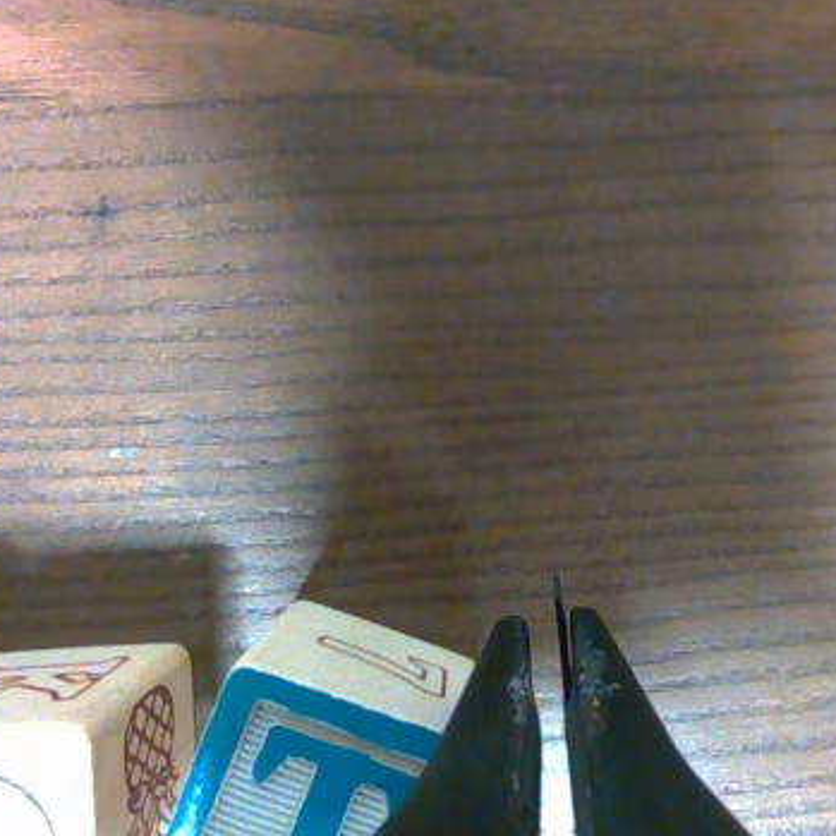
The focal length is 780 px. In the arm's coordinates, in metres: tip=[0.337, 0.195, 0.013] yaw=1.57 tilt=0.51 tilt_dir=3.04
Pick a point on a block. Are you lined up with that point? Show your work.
Block: pixel (37, 748)
Going straight down, the gripper lands at: (523, 645)
Offset right in the image ≈ -0.054 m
Offset up in the image ≈ -0.004 m
Image right, in the arm's axes = (cos(yaw), sin(yaw)) = (cos(1.57), sin(1.57)) = (0.001, 1.000)
Image up, in the arm's axes = (-sin(yaw), cos(yaw)) = (-1.000, 0.001)
Move = offset right × image right + offset up × image up = -0.054 × (0.001, 1.000) + (-0.004) × (-1.000, 0.001) = (0.004, -0.054) m
Goal = tip + move = (0.337, 0.195) + (0.004, -0.054) = (0.341, 0.141) m
Distance to move = √(0.004² + (-0.054)²) = 0.054 m
Lined up (within 0.02 m)? 0.054 ≥ 0.02, so no
